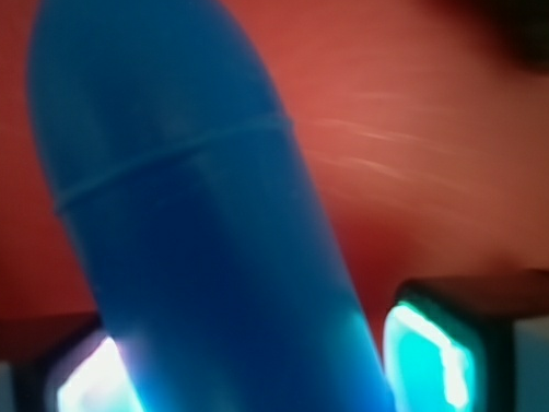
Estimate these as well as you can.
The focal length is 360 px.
pixel 381,156 distance from lens ... 4.4 inches
camera range to pixel 498,193 ... 4.5 inches
measured depth of pixel 6,157 ... 3.9 inches
